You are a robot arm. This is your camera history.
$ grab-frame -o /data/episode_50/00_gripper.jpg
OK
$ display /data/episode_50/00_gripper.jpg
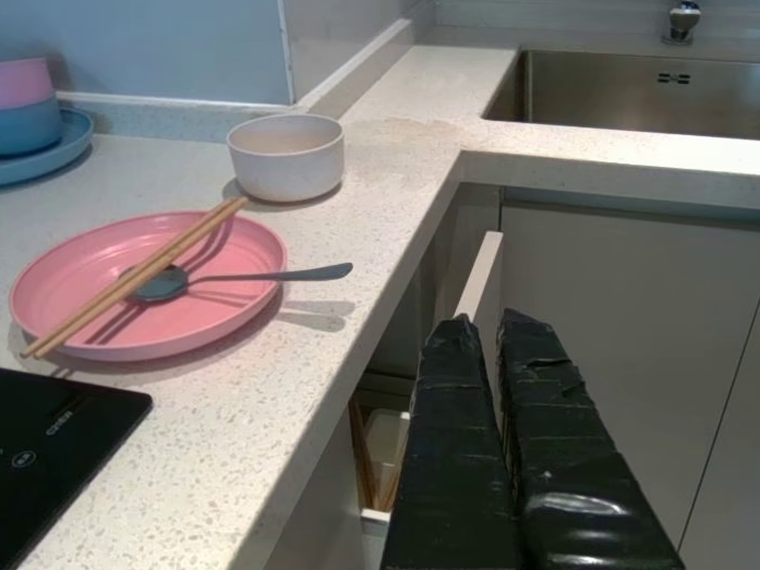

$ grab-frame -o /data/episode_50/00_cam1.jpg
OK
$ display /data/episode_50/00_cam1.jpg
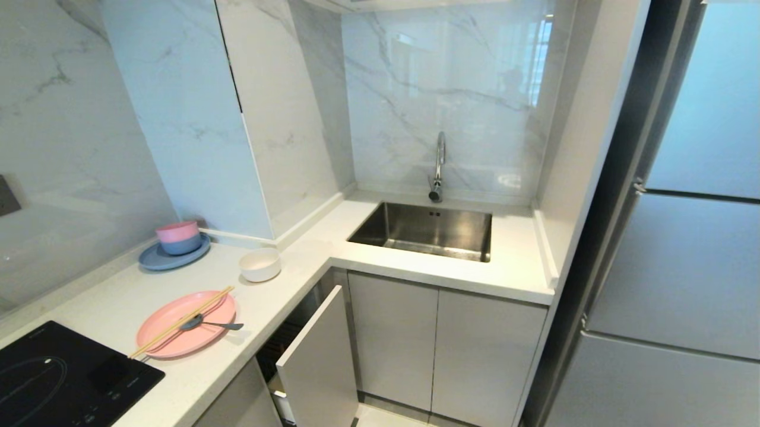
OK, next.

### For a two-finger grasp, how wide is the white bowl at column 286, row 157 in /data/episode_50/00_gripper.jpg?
104 millimeters

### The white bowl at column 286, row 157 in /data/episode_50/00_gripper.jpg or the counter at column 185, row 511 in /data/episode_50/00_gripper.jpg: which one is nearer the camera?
the counter

